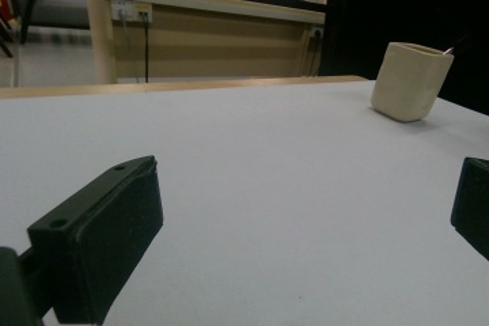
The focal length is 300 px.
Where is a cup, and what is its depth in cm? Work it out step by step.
Position in the image: (416, 64)
Endpoints: (380, 72), (438, 91)
Span in pixels = √((438 - 380)² + (91 - 72)²) = 61 px
Actual span ≈ 9.4 cm
Distance = focal length × actual span / span in pixels = 300 × 9.4 / 61 = 46.2 cm
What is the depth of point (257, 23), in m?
1.750
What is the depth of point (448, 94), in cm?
105.6
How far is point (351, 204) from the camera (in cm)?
26.0
